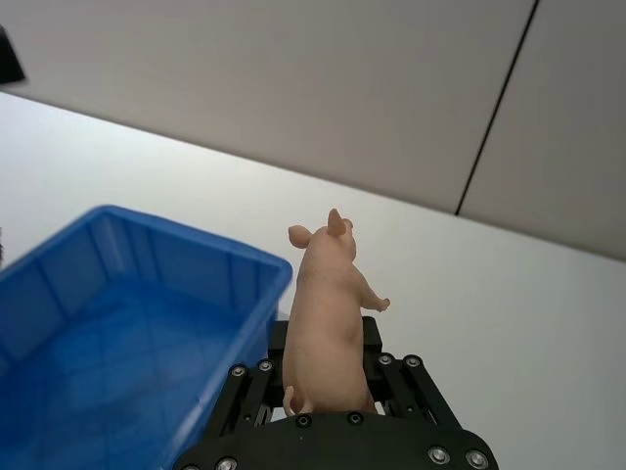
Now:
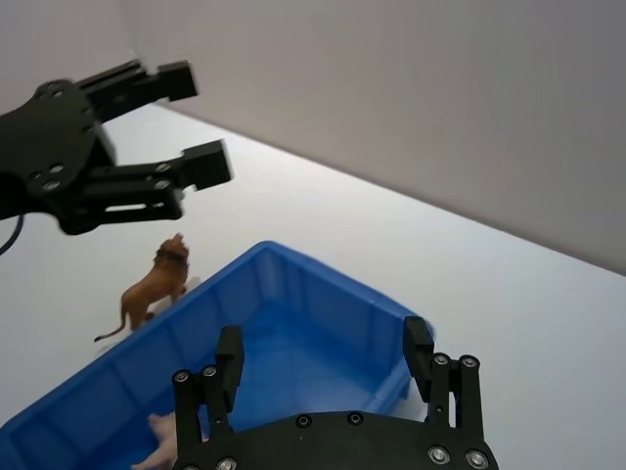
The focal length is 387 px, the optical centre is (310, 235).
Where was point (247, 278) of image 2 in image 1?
[84, 249]
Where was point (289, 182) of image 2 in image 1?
[128, 157]
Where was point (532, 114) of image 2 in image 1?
[357, 73]
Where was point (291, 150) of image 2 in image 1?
[129, 124]
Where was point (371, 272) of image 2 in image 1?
[227, 235]
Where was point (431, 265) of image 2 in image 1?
[285, 222]
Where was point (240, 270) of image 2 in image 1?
[72, 240]
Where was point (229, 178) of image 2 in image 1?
[25, 82]
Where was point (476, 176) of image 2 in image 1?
[318, 137]
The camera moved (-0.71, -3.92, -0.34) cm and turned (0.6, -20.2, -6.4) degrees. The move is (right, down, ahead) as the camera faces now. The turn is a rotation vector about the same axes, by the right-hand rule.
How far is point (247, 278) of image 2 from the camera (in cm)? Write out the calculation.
In image 1: (84, 249)
Lens distortion: small
Corrected for the turn = (84, 249) rotated by (-0.6, 20.2, 6.4) degrees = (241, 236)
Shift in y = 236 - 278 = -42 px
Pixels from centre = 236 - 235 = 1 px
Depth = (focal length · move down - pixels from centre · move ahead) / shift = (387 · (-3.92) - 1 · (-0.34)) / (-42) = (-1517.04 - (-0.34)) / (-42) = -1516.7 / (-42) = 36.1 cm
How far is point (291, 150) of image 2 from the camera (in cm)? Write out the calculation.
In image 1: (129, 124)
Lens distortion: small
Corrected for the turn = (129, 124) rotated by (-0.6, 20.2, 6.4) degrees = (289, 127)
Shift in y = 127 - 150 = -23 px
Pixels from centre = 127 - 235 = -108 px
Depth = (focal length · move down - pixels from centre · move ahead) / shift = (387 · (-3.92) - (-108) · (-0.34)) / (-23) = (-1517.04 - 36.72) / (-23) = -1553.76 / (-23) = 67.6 cm
